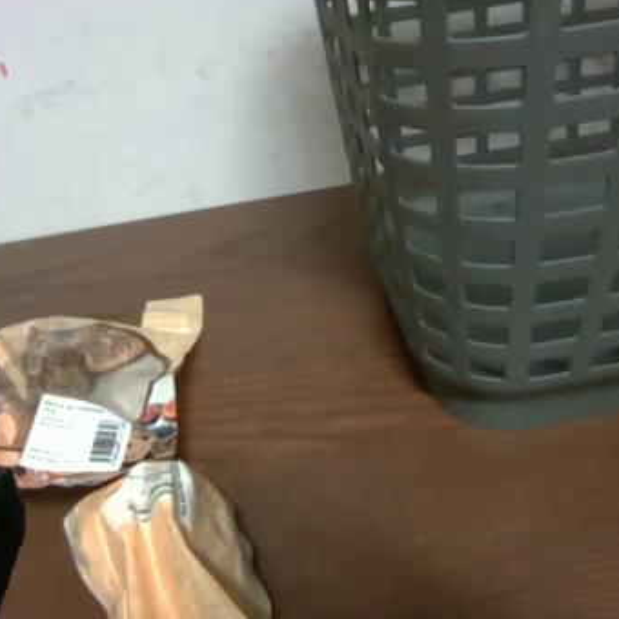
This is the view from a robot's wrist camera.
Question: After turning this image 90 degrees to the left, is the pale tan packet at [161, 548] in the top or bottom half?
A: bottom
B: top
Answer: A

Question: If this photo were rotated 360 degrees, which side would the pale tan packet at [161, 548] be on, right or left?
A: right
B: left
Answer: B

